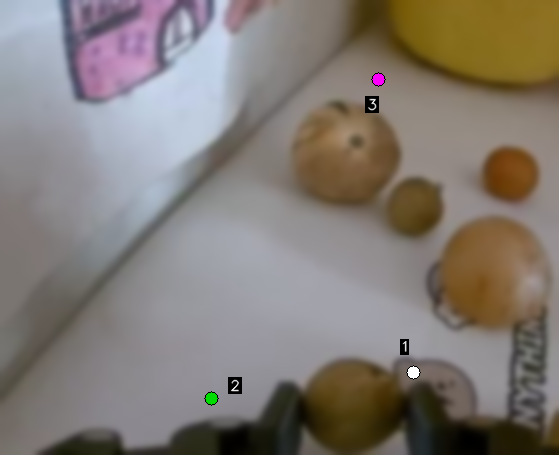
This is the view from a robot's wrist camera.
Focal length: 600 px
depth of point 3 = 17 inches
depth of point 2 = 7 inches
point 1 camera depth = 8 inches
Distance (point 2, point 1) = 3 inches
